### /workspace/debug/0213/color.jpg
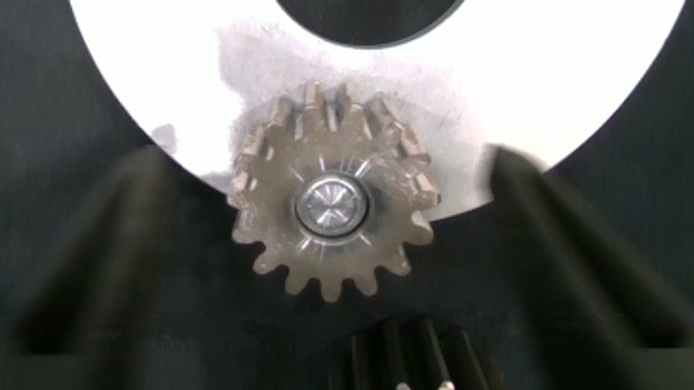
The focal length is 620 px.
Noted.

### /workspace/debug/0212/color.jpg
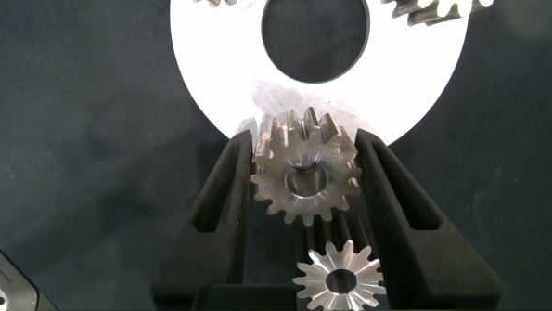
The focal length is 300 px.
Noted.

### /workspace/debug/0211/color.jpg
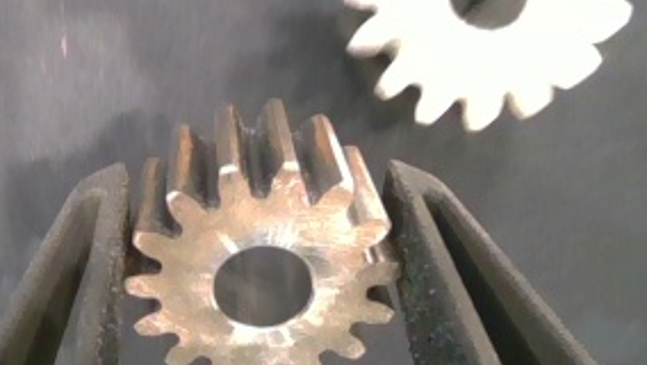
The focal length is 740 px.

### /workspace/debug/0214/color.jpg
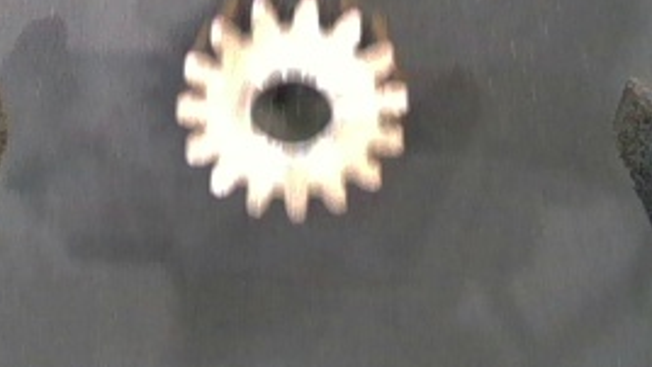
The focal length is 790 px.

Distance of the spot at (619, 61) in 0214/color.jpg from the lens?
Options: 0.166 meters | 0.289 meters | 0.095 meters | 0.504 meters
0.166 meters
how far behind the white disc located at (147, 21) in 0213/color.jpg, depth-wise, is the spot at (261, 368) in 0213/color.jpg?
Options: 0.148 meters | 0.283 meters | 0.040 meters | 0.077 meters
0.040 meters
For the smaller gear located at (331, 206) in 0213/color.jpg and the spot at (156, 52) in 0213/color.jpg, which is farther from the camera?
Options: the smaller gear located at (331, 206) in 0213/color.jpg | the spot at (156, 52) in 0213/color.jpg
the spot at (156, 52) in 0213/color.jpg
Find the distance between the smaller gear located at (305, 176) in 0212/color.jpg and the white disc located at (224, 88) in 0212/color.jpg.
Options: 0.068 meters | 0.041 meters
0.068 meters
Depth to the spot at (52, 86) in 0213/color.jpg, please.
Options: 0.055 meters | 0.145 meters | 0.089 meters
0.145 meters
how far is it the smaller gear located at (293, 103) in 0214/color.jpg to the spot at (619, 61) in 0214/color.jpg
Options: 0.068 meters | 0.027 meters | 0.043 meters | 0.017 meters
0.068 meters
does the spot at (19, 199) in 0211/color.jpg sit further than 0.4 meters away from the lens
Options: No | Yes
No
